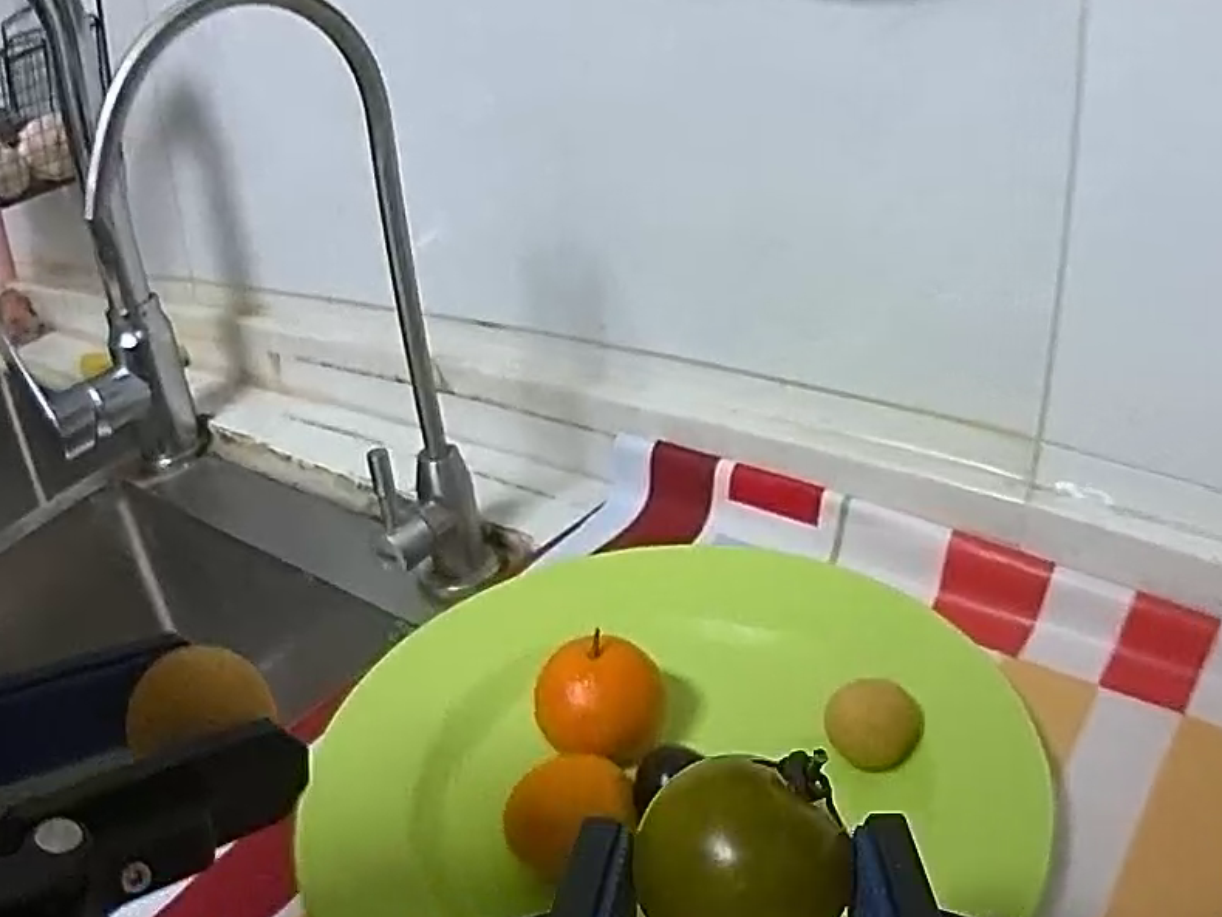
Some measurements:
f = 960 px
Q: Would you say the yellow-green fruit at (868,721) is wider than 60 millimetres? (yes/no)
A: No.
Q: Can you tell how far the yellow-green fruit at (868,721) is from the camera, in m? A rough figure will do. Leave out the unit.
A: 0.28
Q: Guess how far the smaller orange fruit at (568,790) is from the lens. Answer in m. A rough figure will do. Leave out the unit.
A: 0.25
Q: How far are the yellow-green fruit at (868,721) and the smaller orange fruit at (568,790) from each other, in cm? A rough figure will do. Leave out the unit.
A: 9
